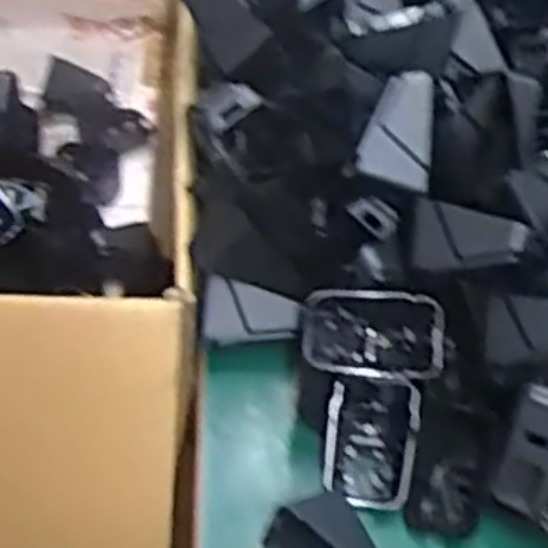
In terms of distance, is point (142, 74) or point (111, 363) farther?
point (142, 74)

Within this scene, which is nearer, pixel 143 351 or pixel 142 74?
pixel 143 351

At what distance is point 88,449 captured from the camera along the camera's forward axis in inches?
20.46

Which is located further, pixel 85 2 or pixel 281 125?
pixel 85 2

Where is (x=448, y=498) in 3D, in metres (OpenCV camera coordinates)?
(0.099, 0.126, 0.511)

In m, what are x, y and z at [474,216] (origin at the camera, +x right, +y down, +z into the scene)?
(0.107, -0.030, 0.498)

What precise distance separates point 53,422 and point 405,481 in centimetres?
20.1

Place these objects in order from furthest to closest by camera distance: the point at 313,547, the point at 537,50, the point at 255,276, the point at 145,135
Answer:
the point at 145,135 > the point at 537,50 > the point at 255,276 > the point at 313,547

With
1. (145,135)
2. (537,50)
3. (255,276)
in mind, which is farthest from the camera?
(145,135)

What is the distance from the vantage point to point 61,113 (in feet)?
2.891

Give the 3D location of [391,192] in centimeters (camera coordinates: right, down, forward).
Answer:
(6.7, -4.6, 53.4)

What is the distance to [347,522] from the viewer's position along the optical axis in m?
0.468

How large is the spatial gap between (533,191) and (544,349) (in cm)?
9.6

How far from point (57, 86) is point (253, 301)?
0.406 meters

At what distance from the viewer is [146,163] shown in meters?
0.866

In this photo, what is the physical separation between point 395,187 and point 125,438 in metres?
0.209

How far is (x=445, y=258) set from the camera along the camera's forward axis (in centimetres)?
50.7

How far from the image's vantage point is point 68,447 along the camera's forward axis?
52.0 centimetres

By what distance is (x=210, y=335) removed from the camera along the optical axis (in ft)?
1.776

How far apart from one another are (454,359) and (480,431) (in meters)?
0.057

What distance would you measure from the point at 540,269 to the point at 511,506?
0.127m

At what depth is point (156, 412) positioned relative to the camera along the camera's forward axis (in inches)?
20.11

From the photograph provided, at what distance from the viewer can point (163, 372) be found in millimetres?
507
